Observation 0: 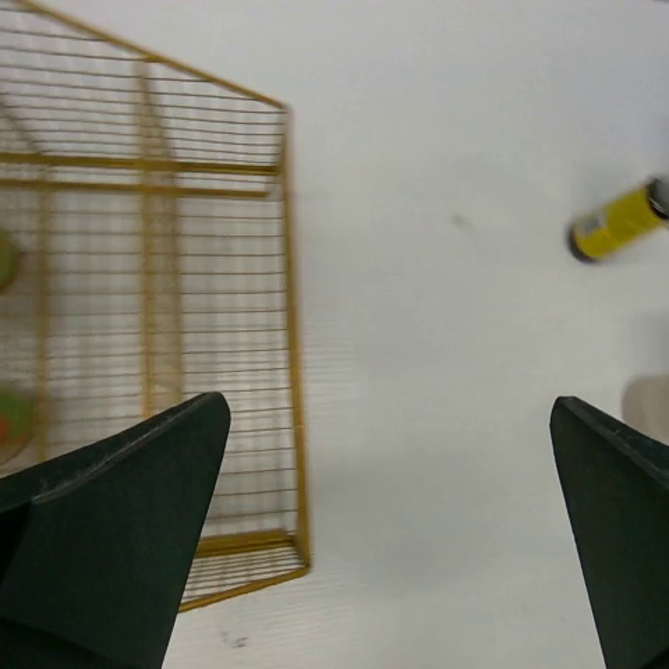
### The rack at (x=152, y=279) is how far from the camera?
Approx. 0.385 meters.

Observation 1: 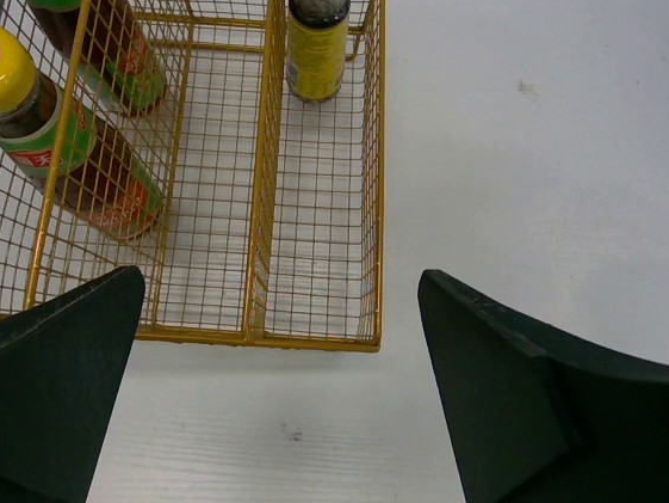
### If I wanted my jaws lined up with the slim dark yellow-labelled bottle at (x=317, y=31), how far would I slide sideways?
Right: 0.016 meters.

